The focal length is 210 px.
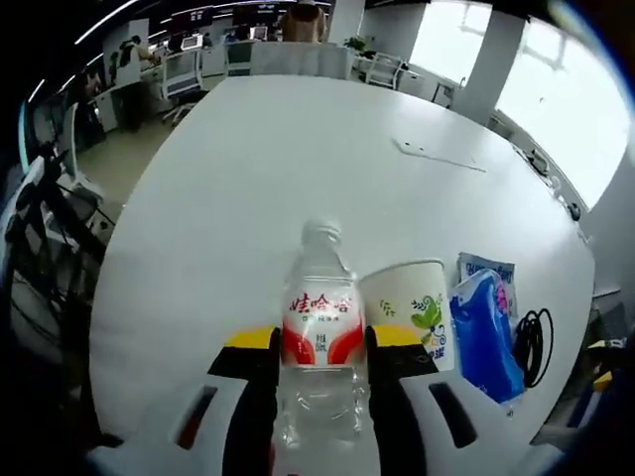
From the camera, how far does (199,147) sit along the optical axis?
0.902ft

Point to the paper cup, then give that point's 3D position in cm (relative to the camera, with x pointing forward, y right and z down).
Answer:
(409, 308), at (11.4, 5.1, 4.4)

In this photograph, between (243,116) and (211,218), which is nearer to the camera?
(211,218)

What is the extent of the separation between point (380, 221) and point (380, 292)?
12.2cm

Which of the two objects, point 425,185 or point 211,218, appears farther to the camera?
point 425,185

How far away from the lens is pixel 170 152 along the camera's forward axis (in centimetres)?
26.1

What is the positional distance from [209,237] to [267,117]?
0.961 feet

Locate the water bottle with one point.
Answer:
[319, 327]

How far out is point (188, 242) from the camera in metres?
0.177

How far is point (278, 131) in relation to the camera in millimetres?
325

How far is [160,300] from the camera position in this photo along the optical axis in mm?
138

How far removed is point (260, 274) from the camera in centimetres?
17.3

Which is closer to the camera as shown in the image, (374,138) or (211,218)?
(211,218)

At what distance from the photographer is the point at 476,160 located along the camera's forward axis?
1.435 feet

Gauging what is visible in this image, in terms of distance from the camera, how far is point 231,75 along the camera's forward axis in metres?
1.747

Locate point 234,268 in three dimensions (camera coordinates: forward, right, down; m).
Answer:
(0.172, -0.079, 0.028)

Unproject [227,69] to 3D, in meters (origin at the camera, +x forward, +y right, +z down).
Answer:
(1.682, -1.130, -1.954)

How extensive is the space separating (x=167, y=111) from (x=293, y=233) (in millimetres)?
3259

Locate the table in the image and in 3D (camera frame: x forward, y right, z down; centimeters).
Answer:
(298, 159), at (27.9, -3.6, -10.8)

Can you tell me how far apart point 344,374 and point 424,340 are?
52mm
